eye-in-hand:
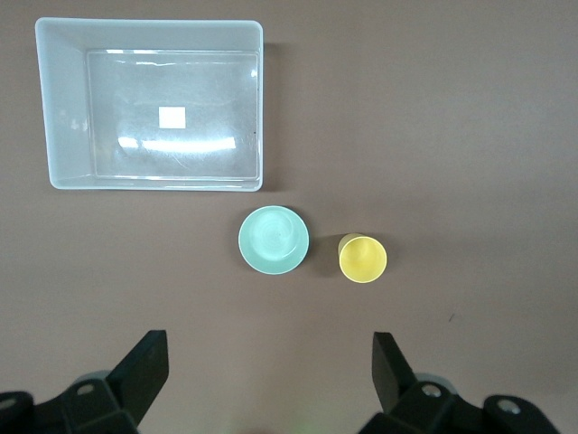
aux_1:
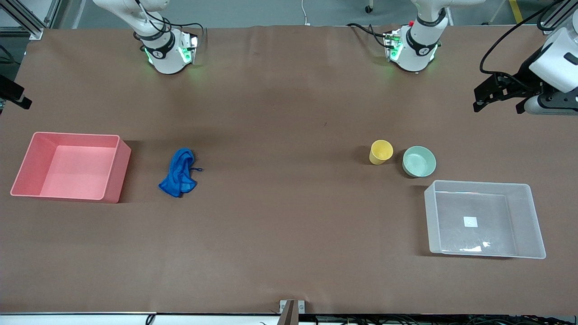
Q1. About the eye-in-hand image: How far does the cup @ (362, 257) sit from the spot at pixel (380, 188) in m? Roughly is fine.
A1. Looks like 0.13m.

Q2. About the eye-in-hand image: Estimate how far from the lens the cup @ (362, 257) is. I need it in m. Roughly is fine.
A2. Its depth is about 0.62m.

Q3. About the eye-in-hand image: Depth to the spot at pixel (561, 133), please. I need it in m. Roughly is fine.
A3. Roughly 0.61m.

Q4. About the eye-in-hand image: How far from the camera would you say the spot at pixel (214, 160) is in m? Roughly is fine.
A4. Estimated at 0.62m.

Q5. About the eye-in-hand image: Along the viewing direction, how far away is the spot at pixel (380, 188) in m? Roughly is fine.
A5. Roughly 0.63m from the viewpoint.

